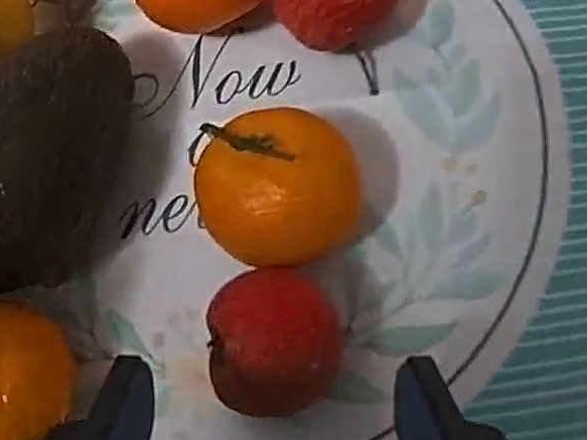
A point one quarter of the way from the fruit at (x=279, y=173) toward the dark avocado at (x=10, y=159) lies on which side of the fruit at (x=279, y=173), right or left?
left
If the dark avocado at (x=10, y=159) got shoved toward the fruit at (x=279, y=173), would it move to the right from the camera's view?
yes
